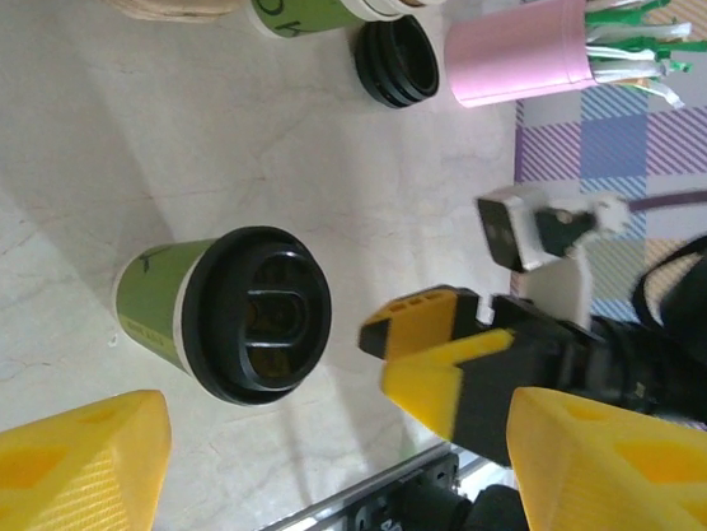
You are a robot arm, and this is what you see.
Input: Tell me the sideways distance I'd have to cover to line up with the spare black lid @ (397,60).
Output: Estimate: 5.6 centimetres right.
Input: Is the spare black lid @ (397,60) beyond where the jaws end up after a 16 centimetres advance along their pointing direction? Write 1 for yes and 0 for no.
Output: 1
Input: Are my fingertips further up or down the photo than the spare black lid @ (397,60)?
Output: The fingertips are further down in the photo.
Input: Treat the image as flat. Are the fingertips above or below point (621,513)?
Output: The fingertips appear above point (621,513) in the image.
